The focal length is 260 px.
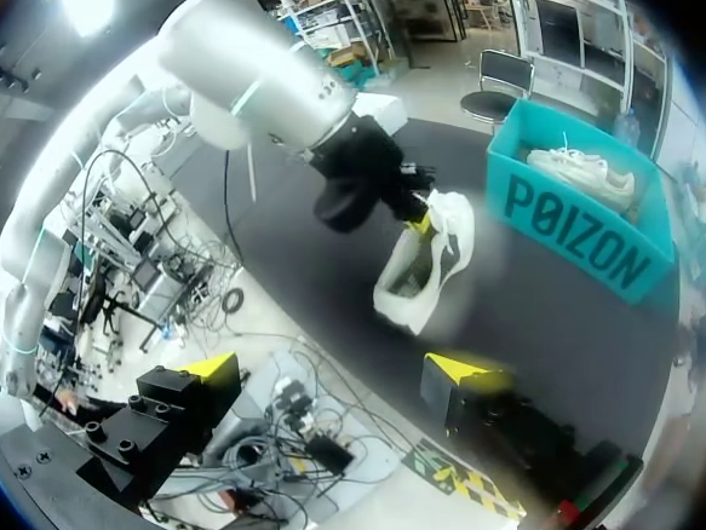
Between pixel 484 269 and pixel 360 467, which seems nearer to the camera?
pixel 484 269

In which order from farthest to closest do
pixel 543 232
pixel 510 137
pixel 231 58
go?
pixel 510 137, pixel 543 232, pixel 231 58

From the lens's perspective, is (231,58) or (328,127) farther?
(328,127)

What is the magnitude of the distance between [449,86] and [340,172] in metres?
3.042

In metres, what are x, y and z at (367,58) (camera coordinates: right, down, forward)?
(0.262, -2.823, 2.662)

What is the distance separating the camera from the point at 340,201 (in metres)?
0.242

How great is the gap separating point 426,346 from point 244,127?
0.392m

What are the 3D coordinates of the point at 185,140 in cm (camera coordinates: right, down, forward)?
(-158.6, -121.2, 186.6)

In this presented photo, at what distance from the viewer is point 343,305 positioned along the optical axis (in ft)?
1.566

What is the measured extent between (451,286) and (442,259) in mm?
61

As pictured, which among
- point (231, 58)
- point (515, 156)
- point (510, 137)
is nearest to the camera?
point (231, 58)

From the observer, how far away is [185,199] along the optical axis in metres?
1.036

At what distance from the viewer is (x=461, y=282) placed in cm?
42.5

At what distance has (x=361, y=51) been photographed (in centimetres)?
254.1

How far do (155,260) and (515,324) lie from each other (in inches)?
101.21

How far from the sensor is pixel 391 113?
67.0 centimetres

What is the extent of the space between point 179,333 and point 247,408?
3.491 feet

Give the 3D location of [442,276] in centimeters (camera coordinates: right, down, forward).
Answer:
(15.2, 1.9, 41.5)

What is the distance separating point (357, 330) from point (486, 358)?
0.745 feet

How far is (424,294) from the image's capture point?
35.7 centimetres

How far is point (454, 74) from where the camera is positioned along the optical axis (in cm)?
242.6

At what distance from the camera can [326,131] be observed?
198 mm

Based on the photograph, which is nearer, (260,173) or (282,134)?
(282,134)
